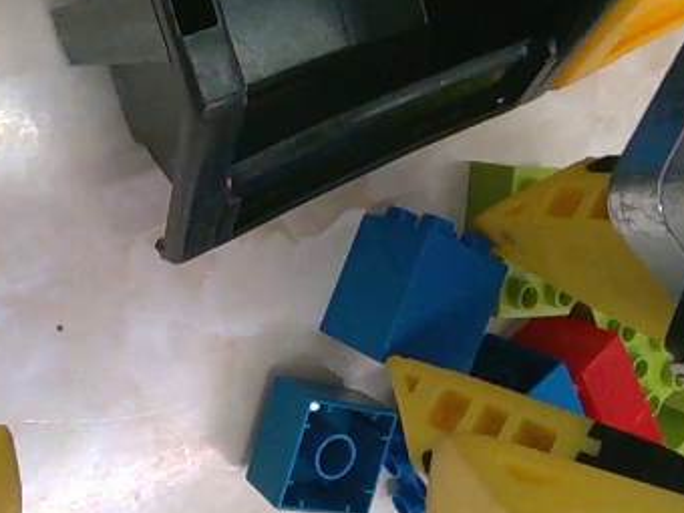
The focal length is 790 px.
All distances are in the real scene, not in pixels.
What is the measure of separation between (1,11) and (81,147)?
1.53 inches

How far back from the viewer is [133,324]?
0.210m

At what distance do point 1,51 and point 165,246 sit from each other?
0.063m

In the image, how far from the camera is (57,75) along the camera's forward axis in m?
0.186

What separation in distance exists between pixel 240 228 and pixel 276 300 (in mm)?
53

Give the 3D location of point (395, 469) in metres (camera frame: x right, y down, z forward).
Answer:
(0.015, 0.066, 0.258)

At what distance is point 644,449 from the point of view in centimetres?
16.5

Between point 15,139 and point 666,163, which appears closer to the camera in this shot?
point 666,163

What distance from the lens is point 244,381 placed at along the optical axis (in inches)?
9.19

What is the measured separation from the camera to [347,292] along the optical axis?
23.9 cm

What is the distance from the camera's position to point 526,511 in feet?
0.250

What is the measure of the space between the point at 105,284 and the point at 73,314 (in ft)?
0.037

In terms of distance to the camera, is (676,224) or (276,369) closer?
(676,224)

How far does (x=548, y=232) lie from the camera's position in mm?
220

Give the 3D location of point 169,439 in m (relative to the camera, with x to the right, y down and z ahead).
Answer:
(-0.049, 0.051, 0.223)

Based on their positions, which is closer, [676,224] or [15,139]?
[676,224]

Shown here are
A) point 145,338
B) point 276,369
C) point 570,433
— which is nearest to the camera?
point 570,433

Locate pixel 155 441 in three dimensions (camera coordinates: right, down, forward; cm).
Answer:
(-5.2, 5.2, 22.1)

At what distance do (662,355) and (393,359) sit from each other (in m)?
0.132

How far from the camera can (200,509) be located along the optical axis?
0.233m

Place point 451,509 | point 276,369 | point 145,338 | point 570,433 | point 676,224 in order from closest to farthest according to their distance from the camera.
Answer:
point 451,509 < point 676,224 < point 570,433 < point 145,338 < point 276,369

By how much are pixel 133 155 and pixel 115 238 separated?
2.2cm

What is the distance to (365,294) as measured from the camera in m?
0.233
